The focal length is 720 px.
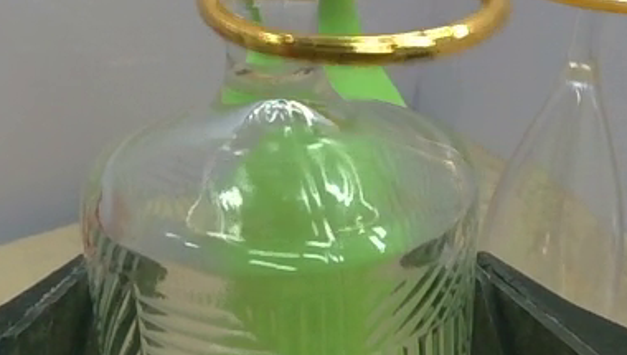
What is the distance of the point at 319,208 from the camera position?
0.102 m

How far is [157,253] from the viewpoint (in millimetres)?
102

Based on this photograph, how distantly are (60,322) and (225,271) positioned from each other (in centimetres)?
3.6

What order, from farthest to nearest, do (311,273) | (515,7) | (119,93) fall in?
(515,7)
(119,93)
(311,273)

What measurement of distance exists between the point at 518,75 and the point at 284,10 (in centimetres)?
65.2

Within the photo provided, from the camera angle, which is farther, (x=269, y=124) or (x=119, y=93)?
(x=119, y=93)

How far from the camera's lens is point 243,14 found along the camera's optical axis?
106 mm

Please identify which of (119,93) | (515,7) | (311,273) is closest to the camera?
(311,273)

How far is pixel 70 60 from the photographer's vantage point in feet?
1.818

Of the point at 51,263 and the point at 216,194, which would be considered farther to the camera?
the point at 51,263

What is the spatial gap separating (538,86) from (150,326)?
65.1 cm

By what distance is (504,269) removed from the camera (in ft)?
0.425

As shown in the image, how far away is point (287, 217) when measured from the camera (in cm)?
10.1

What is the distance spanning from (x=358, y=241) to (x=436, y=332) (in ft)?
0.076

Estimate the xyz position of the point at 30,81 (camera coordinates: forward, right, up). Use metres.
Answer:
(0.542, -0.218, 0.074)

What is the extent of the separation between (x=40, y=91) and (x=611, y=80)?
0.488 metres

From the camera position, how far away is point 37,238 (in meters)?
0.573

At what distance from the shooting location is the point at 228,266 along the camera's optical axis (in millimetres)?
99

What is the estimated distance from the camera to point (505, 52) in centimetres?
72.1

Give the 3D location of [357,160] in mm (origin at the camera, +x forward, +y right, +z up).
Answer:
(106, 6, 3)

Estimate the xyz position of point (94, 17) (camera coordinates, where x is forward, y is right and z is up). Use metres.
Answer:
(0.549, -0.172, 0.126)

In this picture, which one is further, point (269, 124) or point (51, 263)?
point (51, 263)

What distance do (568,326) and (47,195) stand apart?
55.3cm
